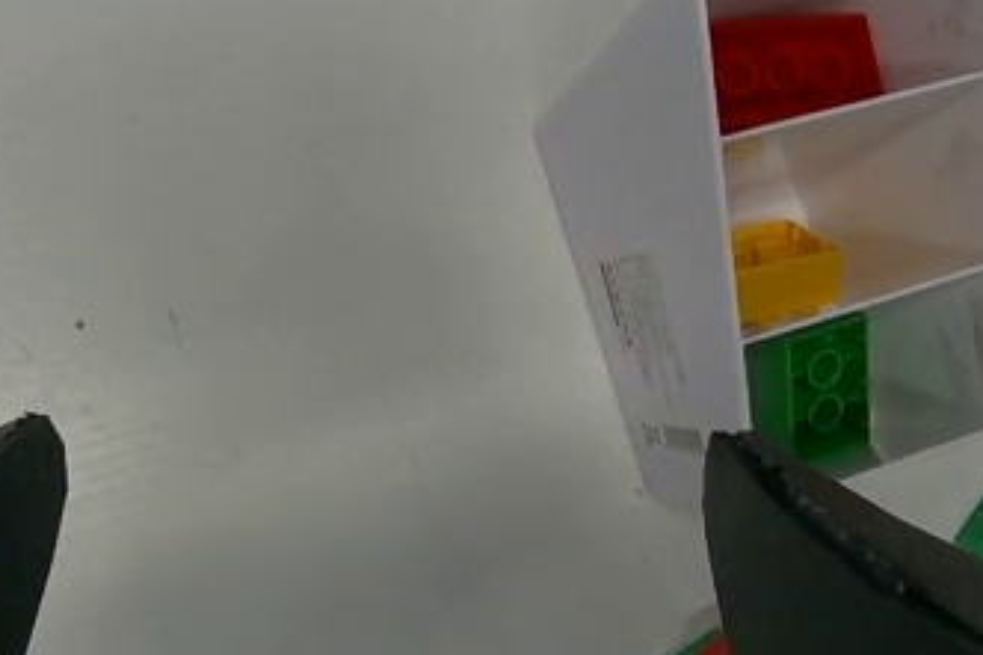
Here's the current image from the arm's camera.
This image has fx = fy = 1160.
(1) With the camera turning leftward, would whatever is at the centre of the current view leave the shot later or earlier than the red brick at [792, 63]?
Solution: later
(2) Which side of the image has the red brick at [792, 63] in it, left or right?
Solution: right
